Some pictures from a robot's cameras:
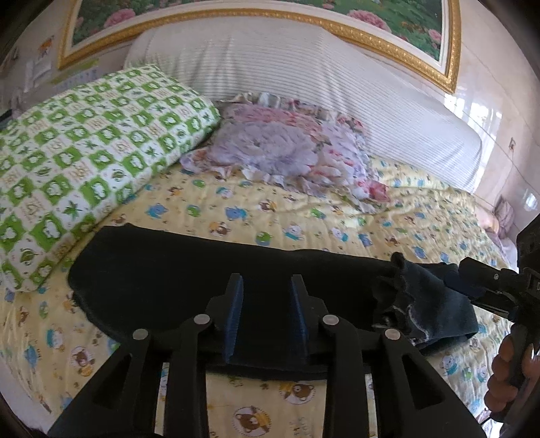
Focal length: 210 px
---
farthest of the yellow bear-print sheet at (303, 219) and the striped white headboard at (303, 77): striped white headboard
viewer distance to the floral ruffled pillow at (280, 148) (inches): 16.3
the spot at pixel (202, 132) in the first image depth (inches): 17.7
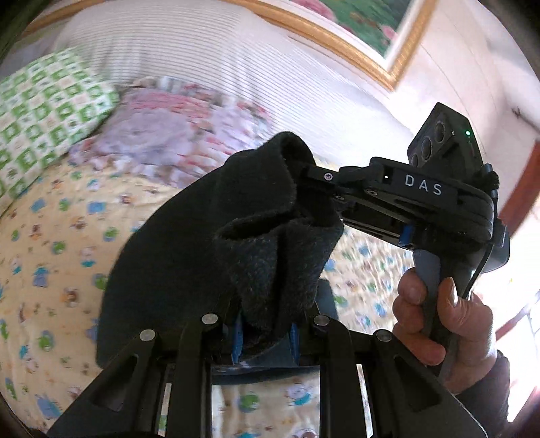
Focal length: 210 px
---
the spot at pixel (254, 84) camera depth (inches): 18.1
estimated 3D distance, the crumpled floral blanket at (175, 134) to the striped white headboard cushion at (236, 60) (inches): 10.3
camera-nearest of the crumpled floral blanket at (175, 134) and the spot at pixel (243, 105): crumpled floral blanket at (175, 134)
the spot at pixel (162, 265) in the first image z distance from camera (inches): 7.1
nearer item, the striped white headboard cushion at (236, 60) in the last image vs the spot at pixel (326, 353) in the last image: spot at pixel (326, 353) in the last image
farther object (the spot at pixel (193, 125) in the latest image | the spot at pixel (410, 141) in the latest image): spot at pixel (410, 141) in the latest image
